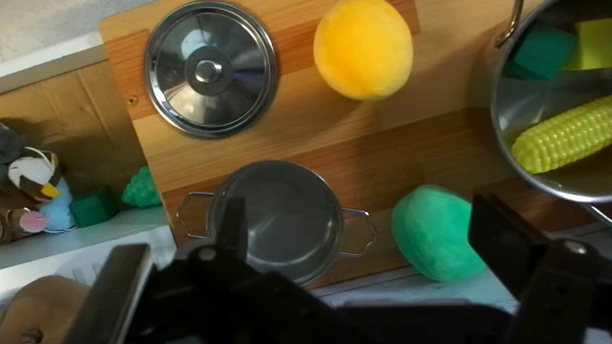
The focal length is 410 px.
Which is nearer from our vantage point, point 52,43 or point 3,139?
point 3,139

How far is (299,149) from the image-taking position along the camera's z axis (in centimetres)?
35.2

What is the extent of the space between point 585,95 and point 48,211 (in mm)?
496

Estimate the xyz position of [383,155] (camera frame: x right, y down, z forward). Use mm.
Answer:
(65, -14, 351)

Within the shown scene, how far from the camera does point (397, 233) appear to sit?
1.171 feet

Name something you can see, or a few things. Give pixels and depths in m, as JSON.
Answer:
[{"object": "smaller shallow silver pot", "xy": [283, 219], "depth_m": 0.362}]

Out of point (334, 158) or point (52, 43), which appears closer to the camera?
point (334, 158)

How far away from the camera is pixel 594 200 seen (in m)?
0.284

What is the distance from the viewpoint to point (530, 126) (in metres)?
0.334

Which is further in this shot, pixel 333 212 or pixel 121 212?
pixel 121 212

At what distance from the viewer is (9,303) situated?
32.3 cm

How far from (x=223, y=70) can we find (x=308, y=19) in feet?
0.258

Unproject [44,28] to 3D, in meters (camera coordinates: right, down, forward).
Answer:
(-0.567, -0.312, 0.882)

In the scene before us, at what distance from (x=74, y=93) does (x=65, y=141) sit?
54 millimetres

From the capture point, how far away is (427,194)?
0.342 metres

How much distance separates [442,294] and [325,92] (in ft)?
0.658

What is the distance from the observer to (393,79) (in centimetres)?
28.4

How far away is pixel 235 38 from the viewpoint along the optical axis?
32.1cm
